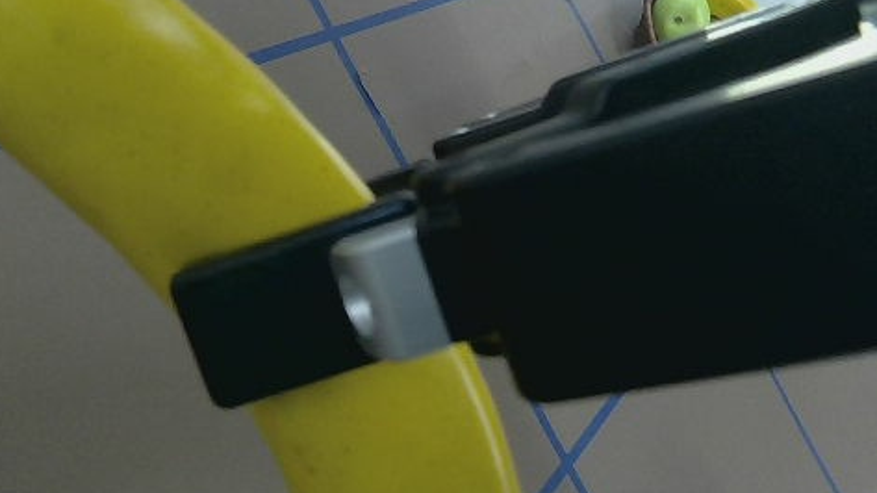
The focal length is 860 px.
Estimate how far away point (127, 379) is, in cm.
47.4
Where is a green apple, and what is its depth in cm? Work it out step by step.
Position in the image: (681, 12)
Endpoints: (653, 20), (708, 2)
Size in pixels = √((708 - 653)² + (20 - 2)²) = 58 px
Physical size ≈ 6.9 cm
Distance from the camera = focal length × physical size / size in pixels = 860 × 6.9 / 58 = 102.3 cm
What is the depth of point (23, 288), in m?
0.45
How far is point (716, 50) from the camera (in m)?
0.12
